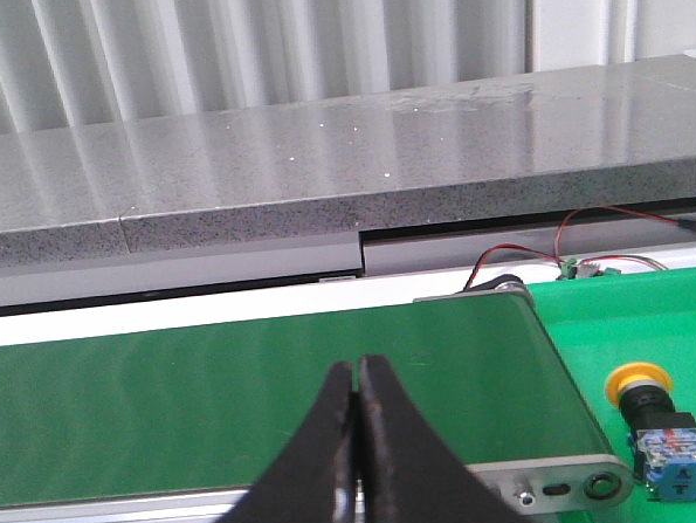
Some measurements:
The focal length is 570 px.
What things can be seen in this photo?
Green belt, wires, stone ledge, dark gripper, yellow-and-black part

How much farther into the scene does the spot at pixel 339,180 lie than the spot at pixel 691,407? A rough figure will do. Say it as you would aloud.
Twenty-two centimetres.

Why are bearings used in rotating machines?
Bearings support turning parts and reduce friction so they can spin smoothly.

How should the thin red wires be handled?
Gently, without pulling on them

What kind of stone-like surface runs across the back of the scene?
A shiny, speckled grey ledge

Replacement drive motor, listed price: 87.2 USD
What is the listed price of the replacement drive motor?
The replacement drive motor is listed at 87.2 USD.

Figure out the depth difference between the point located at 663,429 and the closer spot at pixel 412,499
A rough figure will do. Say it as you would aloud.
Twenty-five centimetres.

